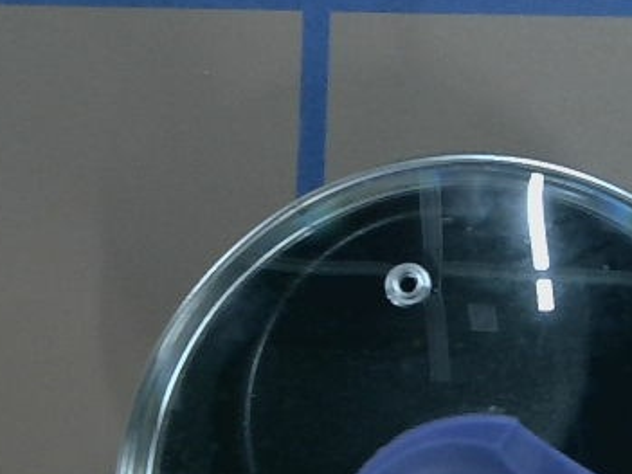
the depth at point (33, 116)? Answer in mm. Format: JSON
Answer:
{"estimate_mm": 307}
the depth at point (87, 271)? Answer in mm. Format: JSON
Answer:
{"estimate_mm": 306}
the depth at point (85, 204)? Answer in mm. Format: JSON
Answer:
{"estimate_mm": 305}
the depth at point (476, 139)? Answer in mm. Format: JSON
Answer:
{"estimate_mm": 290}
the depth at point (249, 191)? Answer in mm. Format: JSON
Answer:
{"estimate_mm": 299}
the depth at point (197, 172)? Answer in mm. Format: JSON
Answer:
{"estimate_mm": 301}
